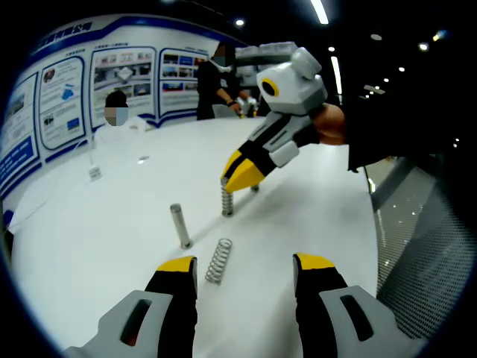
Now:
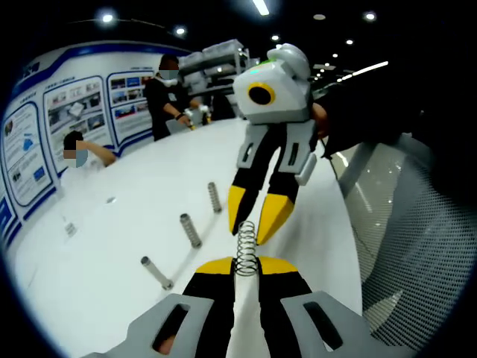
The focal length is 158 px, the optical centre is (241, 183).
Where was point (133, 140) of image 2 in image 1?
[176, 115]
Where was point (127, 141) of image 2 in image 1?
[169, 115]
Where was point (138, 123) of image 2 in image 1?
[183, 100]
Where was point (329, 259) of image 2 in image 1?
[350, 260]
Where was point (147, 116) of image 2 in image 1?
[194, 96]
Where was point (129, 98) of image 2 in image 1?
[179, 74]
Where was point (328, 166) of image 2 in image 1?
[362, 179]
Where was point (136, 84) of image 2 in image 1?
[188, 63]
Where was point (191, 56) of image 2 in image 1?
[248, 49]
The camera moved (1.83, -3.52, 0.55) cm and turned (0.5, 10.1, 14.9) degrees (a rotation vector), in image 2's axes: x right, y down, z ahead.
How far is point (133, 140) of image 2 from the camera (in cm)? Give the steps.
In image 1: (176, 115)
Lens distortion: too large to triangulate
Depth ≈ 193.1 cm
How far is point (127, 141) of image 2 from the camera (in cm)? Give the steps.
In image 1: (169, 115)
Lens distortion: too large to triangulate
Depth ≈ 182.9 cm
